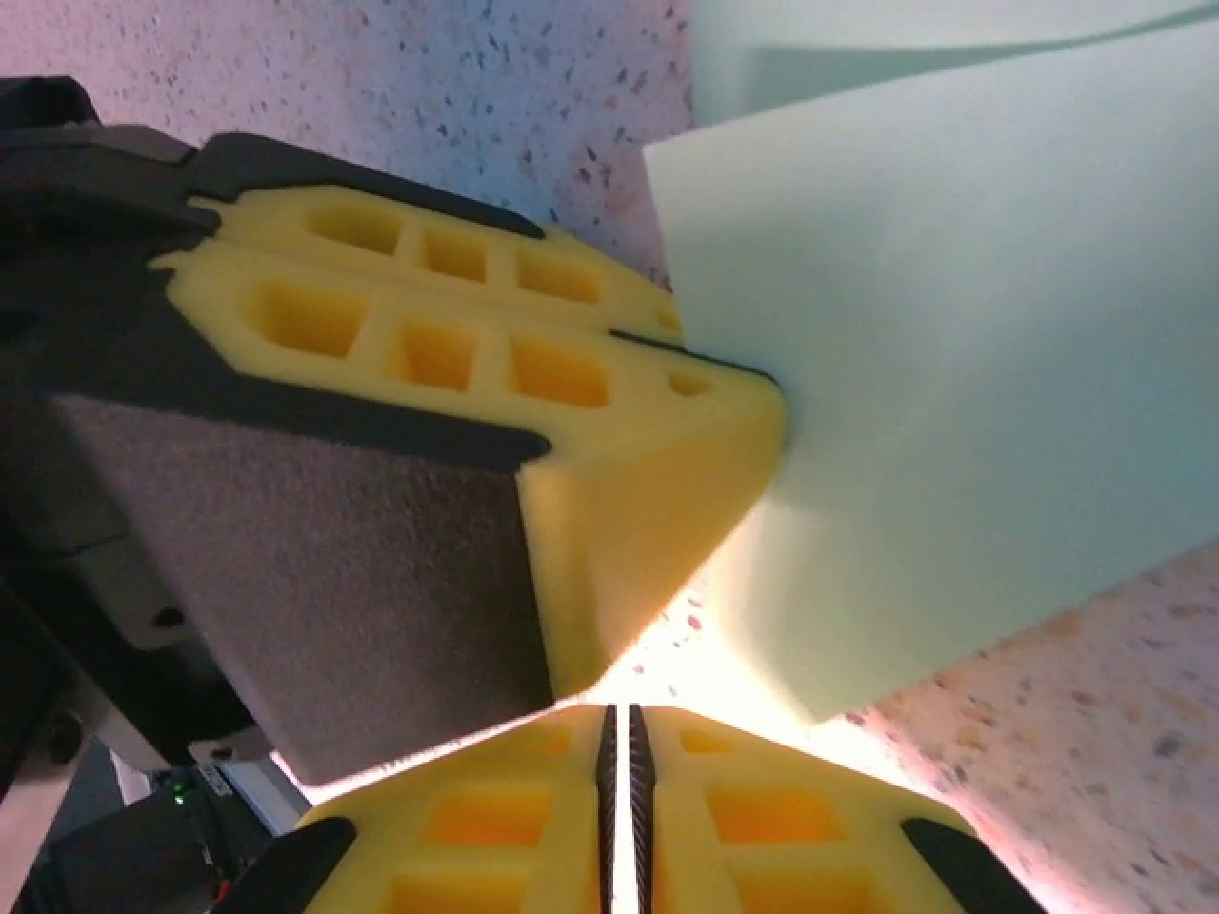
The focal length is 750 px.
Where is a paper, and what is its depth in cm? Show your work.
Position in the image: (962, 258)
Edges: (930, 75), (1008, 633)
Size in the image = sqrt((1008 - 930)**2 + (633 - 75)**2) = 563 px
True size ~ 5.9 cm
Distance from the camera = focal length * true size / size in the image = 750 * 5.9 / 563 = 7.9 cm
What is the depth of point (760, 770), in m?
0.071
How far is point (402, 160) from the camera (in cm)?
13.9
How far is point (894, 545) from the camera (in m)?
0.089
